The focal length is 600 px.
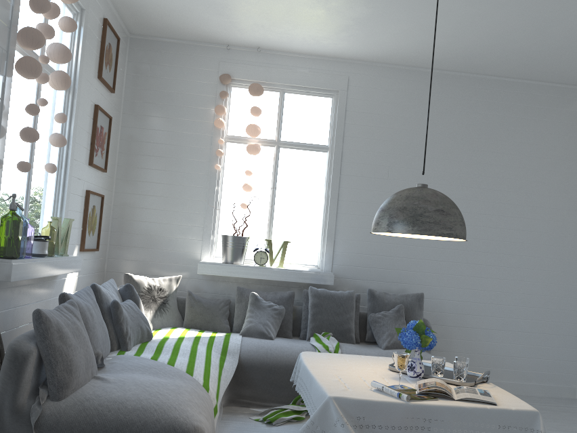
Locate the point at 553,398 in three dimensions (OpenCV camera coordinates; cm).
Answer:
(306, 210, 681)

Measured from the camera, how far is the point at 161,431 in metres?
3.18

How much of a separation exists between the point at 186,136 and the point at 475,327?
398 cm

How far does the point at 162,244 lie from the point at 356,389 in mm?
3967

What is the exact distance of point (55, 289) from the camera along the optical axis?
199 inches

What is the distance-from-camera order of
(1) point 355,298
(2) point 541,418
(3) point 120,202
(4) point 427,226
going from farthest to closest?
(3) point 120,202
(1) point 355,298
(4) point 427,226
(2) point 541,418

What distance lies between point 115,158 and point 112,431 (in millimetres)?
4109

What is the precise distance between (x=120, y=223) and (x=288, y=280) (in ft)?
6.47

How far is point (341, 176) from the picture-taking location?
6.90 m

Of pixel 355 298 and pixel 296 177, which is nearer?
pixel 355 298

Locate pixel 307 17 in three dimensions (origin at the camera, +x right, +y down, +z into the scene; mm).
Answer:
(180, -1915, 5823)

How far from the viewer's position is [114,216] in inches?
265

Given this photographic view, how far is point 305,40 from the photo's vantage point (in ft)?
21.2

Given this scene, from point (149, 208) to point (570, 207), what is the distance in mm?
4908

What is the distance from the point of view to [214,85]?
6873mm

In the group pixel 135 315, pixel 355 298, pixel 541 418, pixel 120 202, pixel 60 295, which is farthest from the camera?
pixel 120 202

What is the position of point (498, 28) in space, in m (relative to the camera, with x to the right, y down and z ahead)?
(1.98, -1.76, 5.64)

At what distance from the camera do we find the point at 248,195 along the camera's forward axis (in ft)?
22.6

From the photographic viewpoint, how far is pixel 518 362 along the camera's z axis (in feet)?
22.7

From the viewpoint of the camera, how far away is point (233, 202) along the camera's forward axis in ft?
22.6

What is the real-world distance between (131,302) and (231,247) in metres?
1.66

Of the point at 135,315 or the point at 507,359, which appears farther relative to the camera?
the point at 507,359
